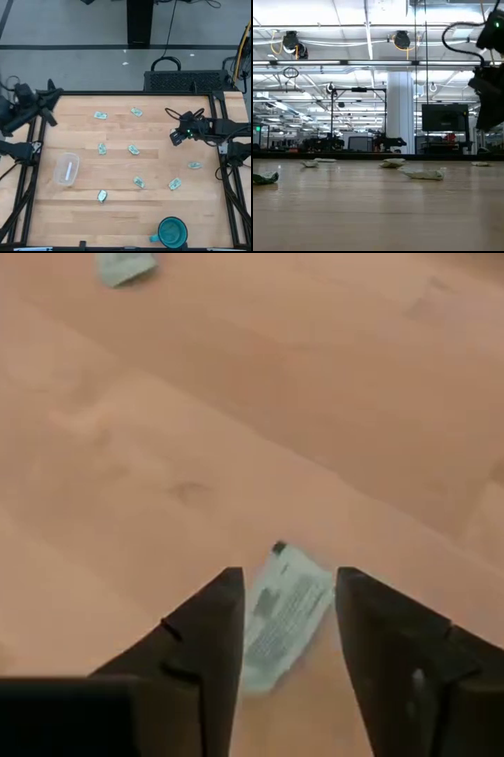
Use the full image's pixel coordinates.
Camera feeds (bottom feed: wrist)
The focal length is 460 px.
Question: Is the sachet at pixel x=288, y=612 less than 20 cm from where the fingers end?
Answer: Yes

